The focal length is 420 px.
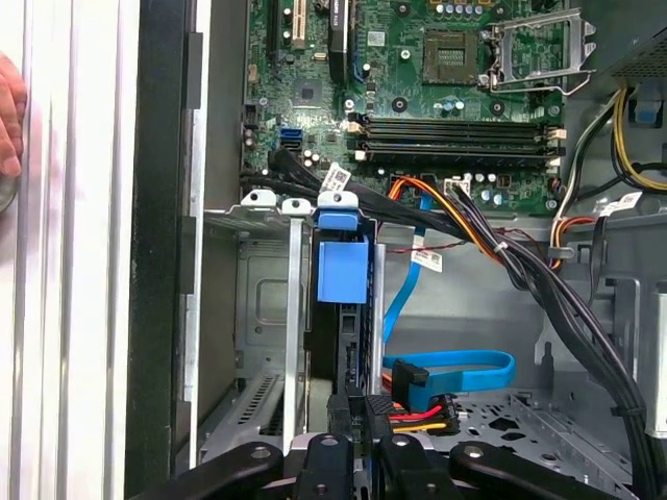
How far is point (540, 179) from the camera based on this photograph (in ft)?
1.038

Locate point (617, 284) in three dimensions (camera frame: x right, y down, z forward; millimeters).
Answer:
(174, 18, 249)

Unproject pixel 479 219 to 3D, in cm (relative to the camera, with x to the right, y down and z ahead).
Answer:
(9.6, -2.3, 26.5)

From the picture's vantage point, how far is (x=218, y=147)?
0.250m

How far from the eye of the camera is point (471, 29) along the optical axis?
0.317m

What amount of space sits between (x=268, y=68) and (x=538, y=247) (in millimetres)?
253

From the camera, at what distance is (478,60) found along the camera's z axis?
0.316 metres

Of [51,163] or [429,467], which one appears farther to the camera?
[51,163]

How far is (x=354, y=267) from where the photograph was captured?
0.586 feet

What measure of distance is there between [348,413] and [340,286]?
5.4cm

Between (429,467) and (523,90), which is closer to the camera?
(429,467)

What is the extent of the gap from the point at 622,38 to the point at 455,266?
186 millimetres

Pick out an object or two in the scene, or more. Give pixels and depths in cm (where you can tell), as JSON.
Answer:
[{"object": "flat blue data cable", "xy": [485, 379]}, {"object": "disk", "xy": [342, 271], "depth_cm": 17.9}]

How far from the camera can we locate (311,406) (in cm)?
18.4

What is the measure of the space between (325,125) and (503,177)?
0.463ft

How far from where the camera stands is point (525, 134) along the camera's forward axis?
30.7 centimetres

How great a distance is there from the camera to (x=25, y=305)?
345 millimetres

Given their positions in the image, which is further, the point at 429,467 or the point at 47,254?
the point at 47,254
